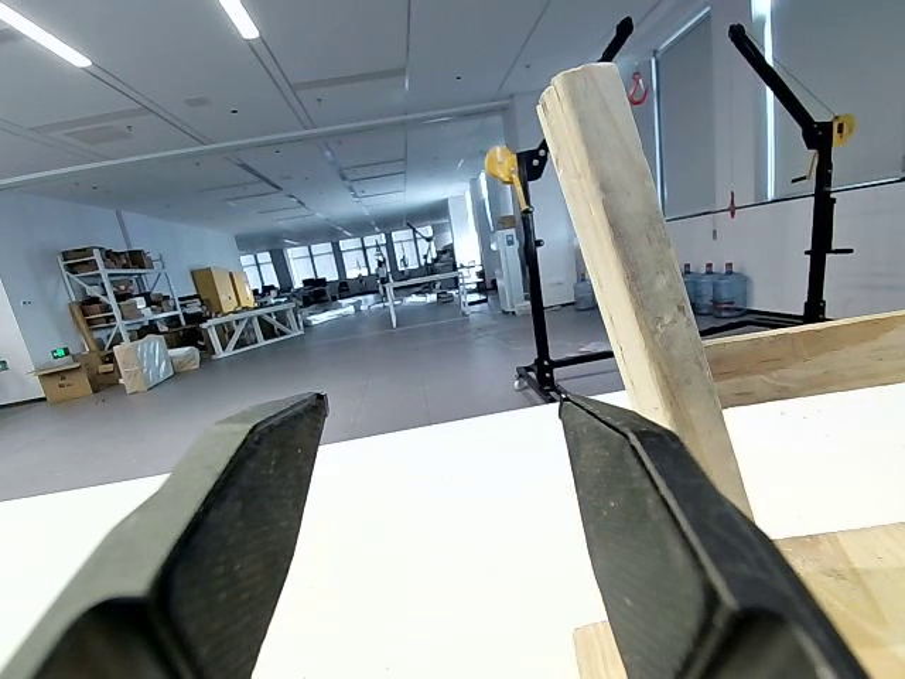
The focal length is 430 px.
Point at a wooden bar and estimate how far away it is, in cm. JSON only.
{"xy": [586, 116], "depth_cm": 13.1}
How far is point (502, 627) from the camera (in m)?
0.23
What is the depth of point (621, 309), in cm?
14.7
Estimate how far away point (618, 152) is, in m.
0.13
